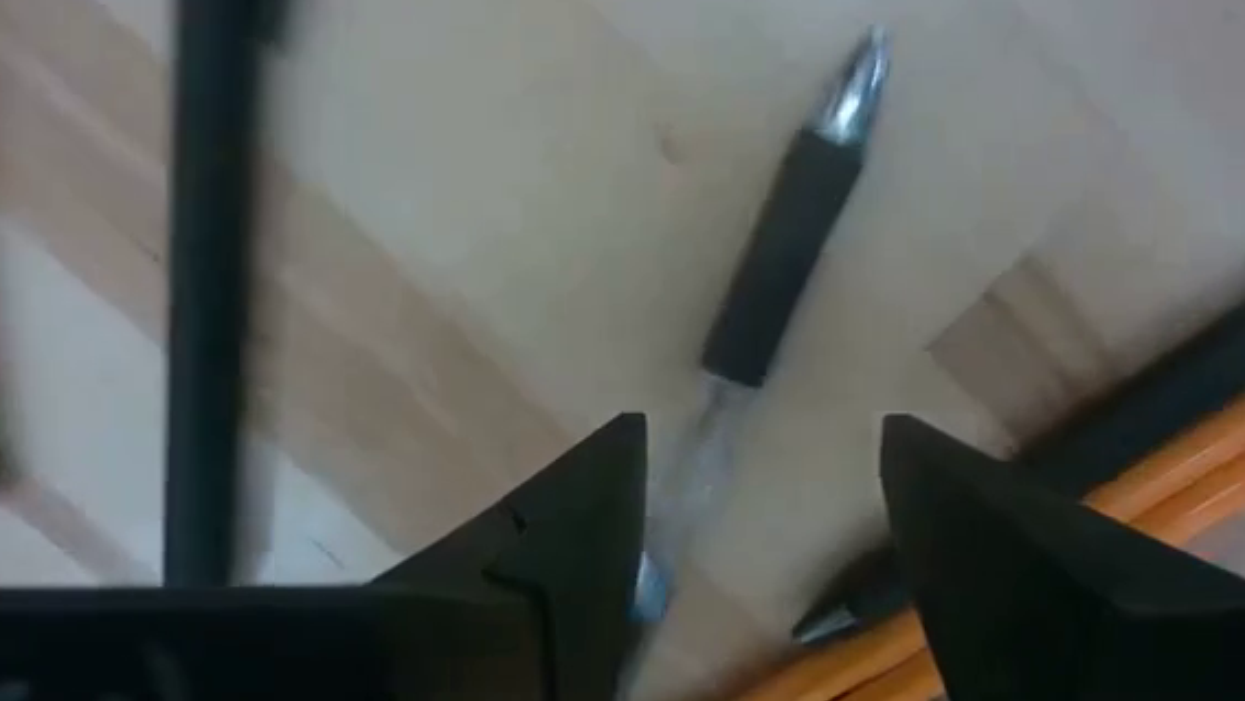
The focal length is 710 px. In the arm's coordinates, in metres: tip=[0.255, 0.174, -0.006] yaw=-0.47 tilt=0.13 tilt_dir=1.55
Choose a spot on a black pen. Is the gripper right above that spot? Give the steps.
Black pen: pixel (776, 280)
Where the gripper would land: (765, 419)
Offset right in the picture ≈ 0.001 m
Offset up in the picture ≈ 0.024 m
Picture right, in the arm's axes = (cos(yaw), sin(yaw)) = (cos(-0.47), sin(-0.47)) = (0.892, -0.453)
Picture up, in the arm's axes = (-sin(yaw), cos(yaw)) = (0.453, 0.892)
Move = offset right * picture right + offset up * picture up = 0.001 * (0.892, -0.453) + 0.024 * (0.453, 0.892) = (0.012, 0.021) m
Goal = tip + move = (0.255, 0.174) + (0.012, 0.021) = (0.267, 0.195) m
Distance to move = sqrt(0.012^2 + 0.021^2) = 0.024 m
Lined up (within 0.02 m)? 0.024 >= 0.02, so no
